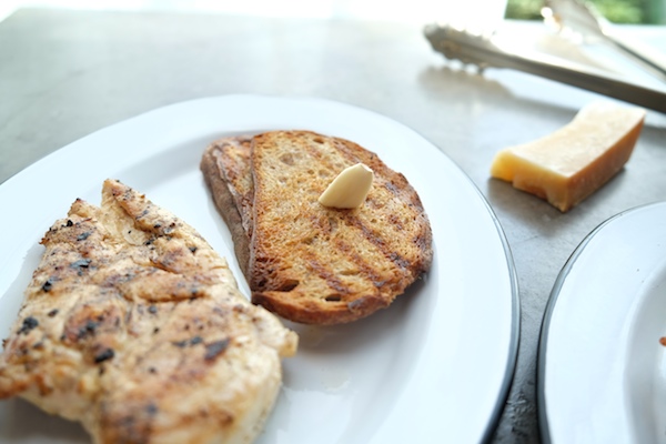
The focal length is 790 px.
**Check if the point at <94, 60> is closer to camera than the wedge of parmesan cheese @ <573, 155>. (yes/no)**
no

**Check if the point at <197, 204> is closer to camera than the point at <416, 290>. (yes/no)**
no

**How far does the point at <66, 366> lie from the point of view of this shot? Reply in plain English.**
I'd estimate 30.0cm.

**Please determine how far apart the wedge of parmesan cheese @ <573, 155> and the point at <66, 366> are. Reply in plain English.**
30.2cm

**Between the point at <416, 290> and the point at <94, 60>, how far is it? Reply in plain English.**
My estimate is 36.3cm.

